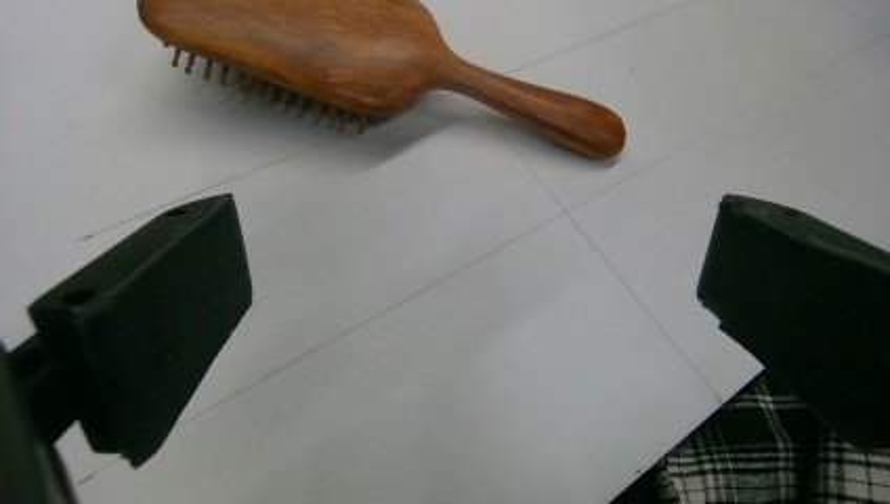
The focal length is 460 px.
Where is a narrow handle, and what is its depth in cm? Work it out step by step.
Pixel: (567, 118)
Edge pixels: (441, 69), (624, 142)
Apparent size = √((624 - 441)² + (142 - 69)²) = 197 px
Actual size ≈ 10.1 cm
Depth = focal length · actual size / apparent size = 460 · 10.1 / 197 = 23.6 cm
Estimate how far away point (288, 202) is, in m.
0.213
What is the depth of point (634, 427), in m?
0.184
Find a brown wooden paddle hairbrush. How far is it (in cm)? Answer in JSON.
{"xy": [353, 55], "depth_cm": 20.5}
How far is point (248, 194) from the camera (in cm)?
21.2
